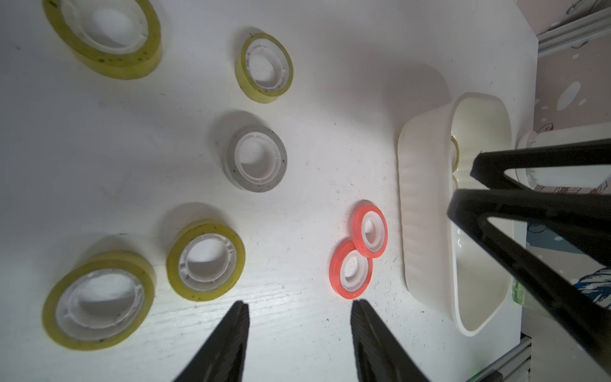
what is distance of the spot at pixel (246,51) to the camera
15.2 centimeters
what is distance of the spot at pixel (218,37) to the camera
15.8 centimeters
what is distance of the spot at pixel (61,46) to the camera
11.7 centimeters
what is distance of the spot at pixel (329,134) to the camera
21.0 centimeters
